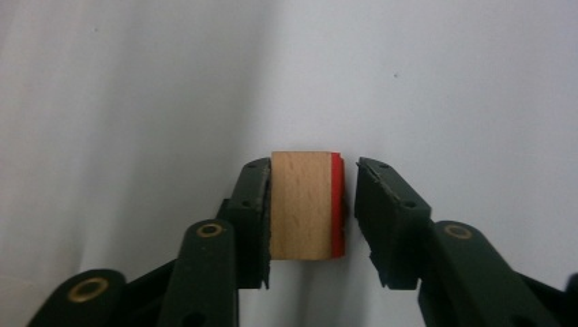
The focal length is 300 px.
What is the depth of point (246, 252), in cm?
7.0
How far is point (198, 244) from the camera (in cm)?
6.1
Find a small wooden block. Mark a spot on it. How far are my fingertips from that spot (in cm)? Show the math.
Where the fingertips would meet: at (314, 183), depth ≈ 11.4 cm
Small wooden block: at (306, 172), depth ≈ 9.5 cm
Ahead = object depth - fingertip depth = 9.5 - 11.4 = -1.9 cm
Right of the fingertips ≈ -0.4 cm
Down from the fingertips ≈ -0.5 cm
Distance = sqrt(ahead^2 + right^2 + down^2) = sqrt((-1.9)^2 + (-0.4)^2 + (-0.5)^2) = 2.0 cm
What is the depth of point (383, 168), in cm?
8.9
